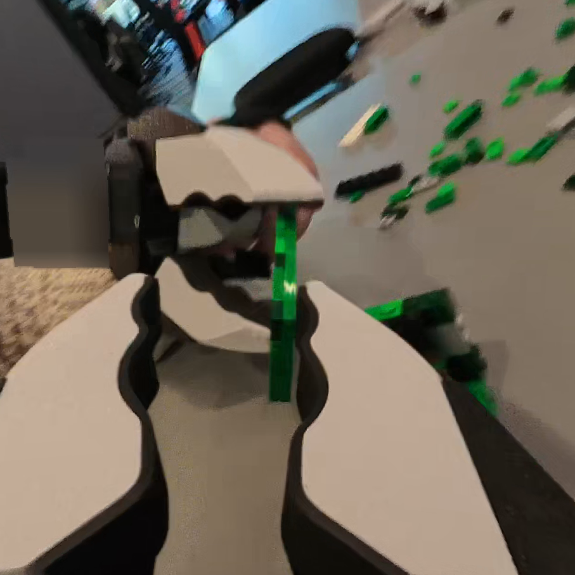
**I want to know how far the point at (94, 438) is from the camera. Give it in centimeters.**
~7.5cm.

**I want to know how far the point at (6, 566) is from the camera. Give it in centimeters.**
~5.6cm.

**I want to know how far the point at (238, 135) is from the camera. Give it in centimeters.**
~18.7cm.

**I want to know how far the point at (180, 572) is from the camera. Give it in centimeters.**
~22.3cm.

